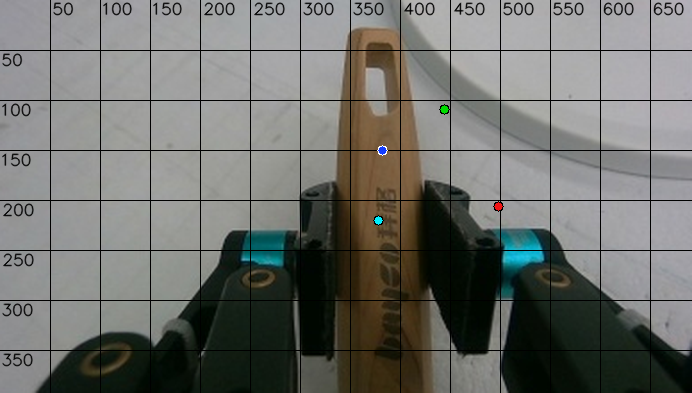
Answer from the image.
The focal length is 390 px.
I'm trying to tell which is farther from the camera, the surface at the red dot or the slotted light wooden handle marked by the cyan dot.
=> the surface at the red dot
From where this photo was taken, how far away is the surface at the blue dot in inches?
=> ~3.8 in
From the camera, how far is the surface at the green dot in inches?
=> ~6.1 in
